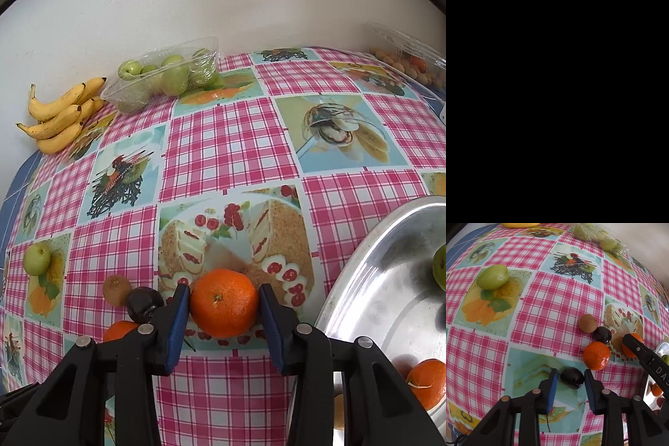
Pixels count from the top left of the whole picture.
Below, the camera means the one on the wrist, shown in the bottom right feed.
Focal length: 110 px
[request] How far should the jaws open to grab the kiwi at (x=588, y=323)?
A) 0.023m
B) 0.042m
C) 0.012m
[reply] A
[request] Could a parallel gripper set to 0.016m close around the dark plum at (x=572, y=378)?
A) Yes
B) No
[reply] B
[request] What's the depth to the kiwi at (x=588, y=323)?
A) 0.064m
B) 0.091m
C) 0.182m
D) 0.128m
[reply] D
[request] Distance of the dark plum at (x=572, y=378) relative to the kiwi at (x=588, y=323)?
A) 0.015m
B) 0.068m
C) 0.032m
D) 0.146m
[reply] B
